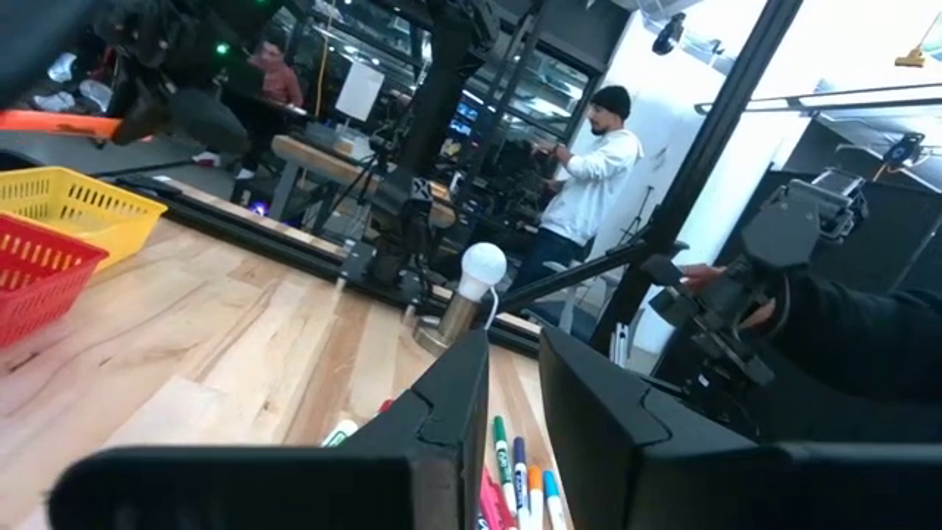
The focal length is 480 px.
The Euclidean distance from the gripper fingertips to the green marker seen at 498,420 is 16.4 in.
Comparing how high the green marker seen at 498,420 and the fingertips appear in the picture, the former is lower.
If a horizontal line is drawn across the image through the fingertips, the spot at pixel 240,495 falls below it.
